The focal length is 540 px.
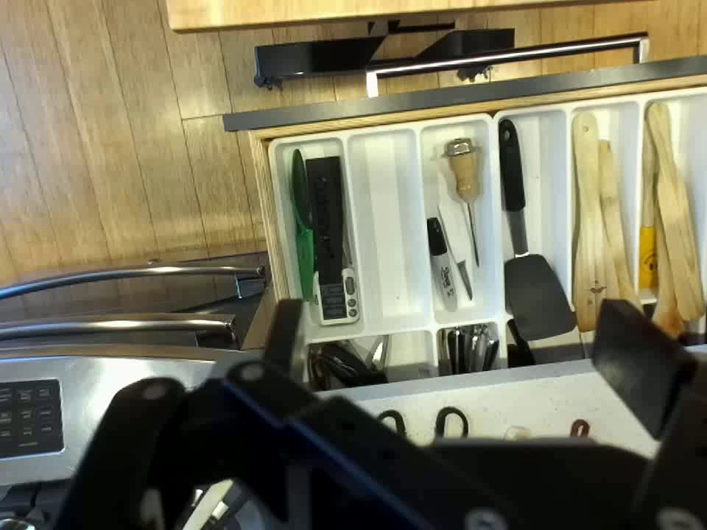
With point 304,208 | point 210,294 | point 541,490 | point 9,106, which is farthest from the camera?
point 9,106

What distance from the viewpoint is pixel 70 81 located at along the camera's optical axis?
1.440 meters

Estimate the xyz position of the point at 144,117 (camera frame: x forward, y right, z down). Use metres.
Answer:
(1.471, -0.571, -0.404)

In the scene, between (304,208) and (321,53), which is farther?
(321,53)

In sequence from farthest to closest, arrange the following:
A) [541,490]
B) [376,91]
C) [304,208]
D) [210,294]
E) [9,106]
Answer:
[9,106] → [210,294] → [304,208] → [376,91] → [541,490]

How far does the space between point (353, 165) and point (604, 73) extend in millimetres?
318

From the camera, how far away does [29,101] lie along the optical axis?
57.16 inches

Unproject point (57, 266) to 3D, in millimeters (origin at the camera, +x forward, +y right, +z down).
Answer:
(1571, -866, 3)

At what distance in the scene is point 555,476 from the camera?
0.295 feet

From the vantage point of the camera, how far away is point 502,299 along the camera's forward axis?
0.760 m

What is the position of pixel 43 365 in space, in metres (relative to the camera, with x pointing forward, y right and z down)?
(0.659, -0.382, 0.124)

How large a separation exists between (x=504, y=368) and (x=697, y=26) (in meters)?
1.340

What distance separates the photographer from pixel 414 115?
26.17 inches

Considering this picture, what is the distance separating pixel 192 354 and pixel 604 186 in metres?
0.594

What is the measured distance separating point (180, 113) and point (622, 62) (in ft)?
3.782

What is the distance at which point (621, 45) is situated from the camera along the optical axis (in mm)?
646

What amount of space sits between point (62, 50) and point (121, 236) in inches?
20.20

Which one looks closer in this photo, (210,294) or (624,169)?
(624,169)

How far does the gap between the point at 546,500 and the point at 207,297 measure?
3.890 ft

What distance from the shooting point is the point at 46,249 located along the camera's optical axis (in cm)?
155.7

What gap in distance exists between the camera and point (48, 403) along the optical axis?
0.653 meters

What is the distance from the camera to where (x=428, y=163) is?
0.738 meters

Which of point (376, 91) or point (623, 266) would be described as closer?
point (376, 91)
